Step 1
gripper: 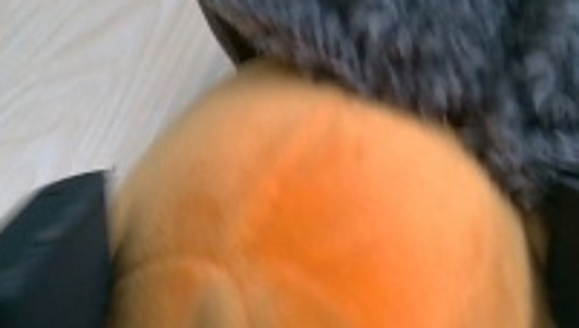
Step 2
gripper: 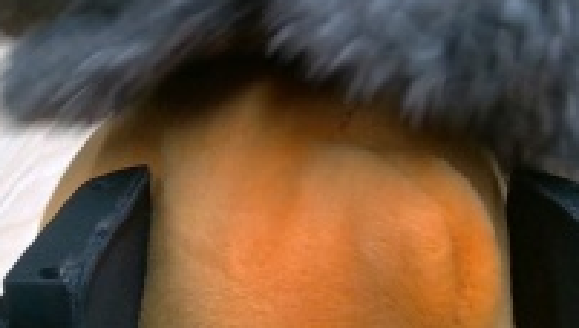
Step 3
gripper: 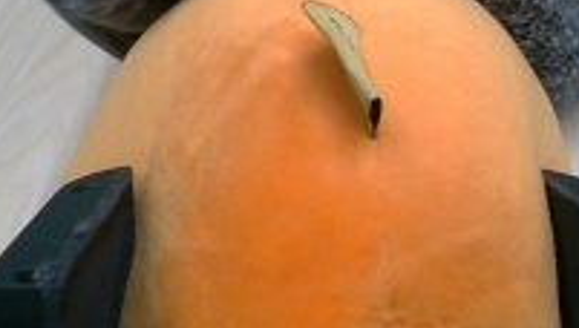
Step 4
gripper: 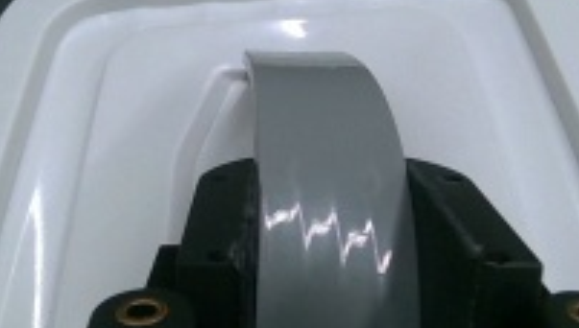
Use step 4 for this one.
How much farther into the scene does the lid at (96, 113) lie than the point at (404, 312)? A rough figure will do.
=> 5 inches
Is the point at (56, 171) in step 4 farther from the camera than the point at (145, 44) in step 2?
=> Yes
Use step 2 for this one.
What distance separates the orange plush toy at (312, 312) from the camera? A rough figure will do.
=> 3 inches
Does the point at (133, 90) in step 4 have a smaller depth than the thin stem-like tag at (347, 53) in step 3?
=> No
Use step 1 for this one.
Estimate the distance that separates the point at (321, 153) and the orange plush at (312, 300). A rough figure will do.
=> 1 inch
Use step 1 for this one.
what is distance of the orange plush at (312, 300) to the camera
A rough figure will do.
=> 3 inches
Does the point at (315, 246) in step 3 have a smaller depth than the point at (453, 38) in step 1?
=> Yes
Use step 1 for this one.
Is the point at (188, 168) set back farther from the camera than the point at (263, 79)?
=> No
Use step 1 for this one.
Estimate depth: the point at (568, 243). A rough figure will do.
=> 3 inches
